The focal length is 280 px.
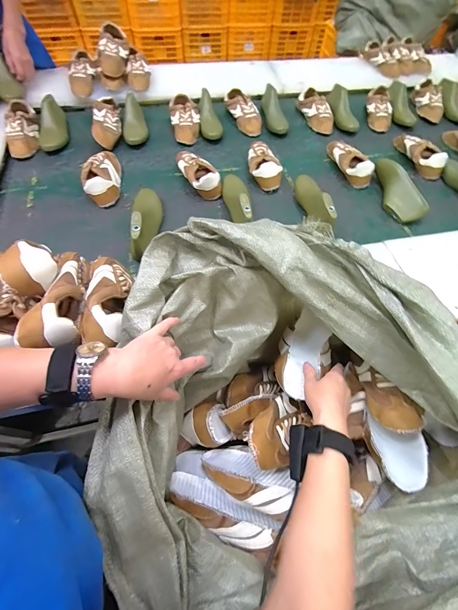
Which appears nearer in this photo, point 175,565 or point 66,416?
point 175,565

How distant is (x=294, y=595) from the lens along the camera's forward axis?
0.242m

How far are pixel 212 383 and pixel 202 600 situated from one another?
261 millimetres

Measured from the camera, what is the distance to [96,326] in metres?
0.430

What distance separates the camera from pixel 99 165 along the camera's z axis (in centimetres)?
83.5

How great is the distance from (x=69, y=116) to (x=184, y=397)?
1.111m

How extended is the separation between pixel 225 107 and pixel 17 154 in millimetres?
755

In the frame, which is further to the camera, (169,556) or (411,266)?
(411,266)

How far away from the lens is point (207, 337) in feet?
1.571

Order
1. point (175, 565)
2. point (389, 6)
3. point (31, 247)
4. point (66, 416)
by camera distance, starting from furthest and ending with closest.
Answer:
point (389, 6), point (66, 416), point (31, 247), point (175, 565)

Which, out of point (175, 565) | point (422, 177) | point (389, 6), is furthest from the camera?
point (389, 6)

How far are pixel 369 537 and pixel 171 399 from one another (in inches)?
12.40

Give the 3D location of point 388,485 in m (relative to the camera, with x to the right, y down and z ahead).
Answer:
(0.248, 0.281, 0.441)

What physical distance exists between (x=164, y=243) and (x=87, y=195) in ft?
1.802

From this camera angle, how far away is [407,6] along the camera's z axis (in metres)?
1.364

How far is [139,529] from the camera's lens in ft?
1.068

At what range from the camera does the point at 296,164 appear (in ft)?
3.263

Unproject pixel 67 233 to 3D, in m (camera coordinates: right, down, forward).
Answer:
(-0.448, -0.198, 0.787)

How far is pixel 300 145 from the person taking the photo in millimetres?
1039

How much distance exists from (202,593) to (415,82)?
180.9 centimetres

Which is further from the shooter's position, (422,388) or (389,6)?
(389,6)

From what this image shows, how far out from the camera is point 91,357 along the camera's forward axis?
0.961ft

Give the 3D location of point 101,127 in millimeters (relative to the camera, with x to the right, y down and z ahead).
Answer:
(-416, -578, 922)
